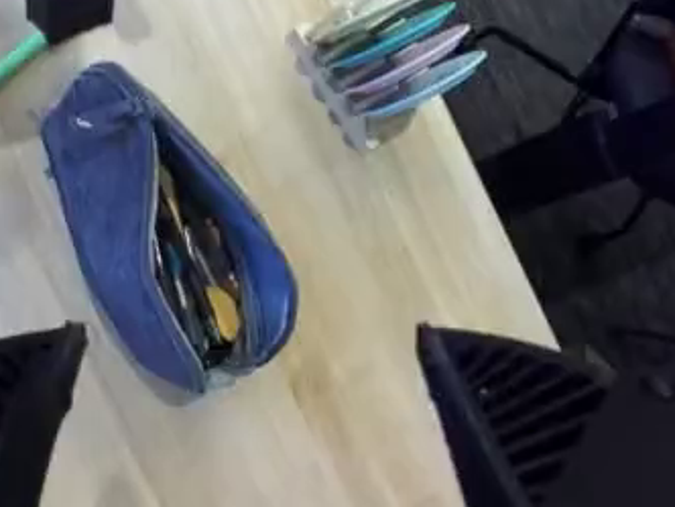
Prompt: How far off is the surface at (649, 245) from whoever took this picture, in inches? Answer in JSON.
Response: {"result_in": 100.8}

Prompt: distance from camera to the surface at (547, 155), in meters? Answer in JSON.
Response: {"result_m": 1.646}

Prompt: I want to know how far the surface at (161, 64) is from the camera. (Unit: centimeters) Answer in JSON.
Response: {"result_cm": 57.9}

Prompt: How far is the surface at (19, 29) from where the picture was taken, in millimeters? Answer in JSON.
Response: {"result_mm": 513}

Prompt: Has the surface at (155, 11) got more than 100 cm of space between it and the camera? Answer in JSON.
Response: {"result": false}

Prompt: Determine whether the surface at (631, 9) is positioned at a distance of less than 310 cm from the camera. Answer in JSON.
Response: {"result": true}

